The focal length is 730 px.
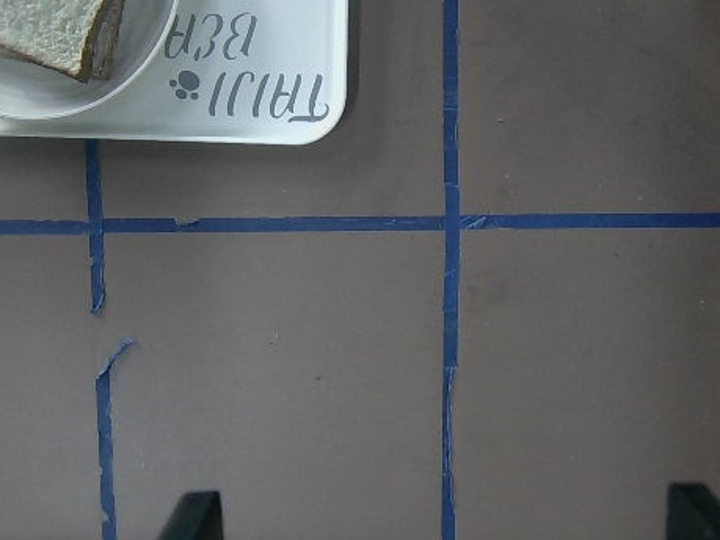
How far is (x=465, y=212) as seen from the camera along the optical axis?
0.492 m

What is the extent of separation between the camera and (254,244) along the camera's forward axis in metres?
0.500

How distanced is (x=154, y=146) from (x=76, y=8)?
0.319 ft

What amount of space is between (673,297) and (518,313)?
107mm

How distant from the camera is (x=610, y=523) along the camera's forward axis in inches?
20.45

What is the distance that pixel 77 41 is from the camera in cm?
44.8

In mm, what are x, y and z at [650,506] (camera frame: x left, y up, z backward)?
(-205, -167, -516)

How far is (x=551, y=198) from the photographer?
0.488 meters

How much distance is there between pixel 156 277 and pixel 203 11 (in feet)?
0.592

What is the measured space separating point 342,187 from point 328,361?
0.397ft

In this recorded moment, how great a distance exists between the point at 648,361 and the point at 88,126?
1.357 feet

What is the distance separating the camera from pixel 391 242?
49.7 cm

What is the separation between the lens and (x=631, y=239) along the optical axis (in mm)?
490

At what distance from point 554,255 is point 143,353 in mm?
290

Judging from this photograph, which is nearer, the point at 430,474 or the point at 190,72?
the point at 190,72

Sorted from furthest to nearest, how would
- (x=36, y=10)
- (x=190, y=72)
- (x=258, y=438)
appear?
1. (x=258, y=438)
2. (x=190, y=72)
3. (x=36, y=10)

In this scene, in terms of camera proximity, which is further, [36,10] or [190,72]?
[190,72]

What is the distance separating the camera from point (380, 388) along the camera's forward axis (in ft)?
1.679

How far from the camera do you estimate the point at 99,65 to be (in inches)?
18.63

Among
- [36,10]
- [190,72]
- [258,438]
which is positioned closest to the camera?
[36,10]

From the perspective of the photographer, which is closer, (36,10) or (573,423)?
(36,10)

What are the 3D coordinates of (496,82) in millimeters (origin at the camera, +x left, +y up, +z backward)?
(-91, 125, -478)

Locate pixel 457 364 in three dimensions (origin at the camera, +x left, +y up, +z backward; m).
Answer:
(-0.068, -0.066, -0.507)
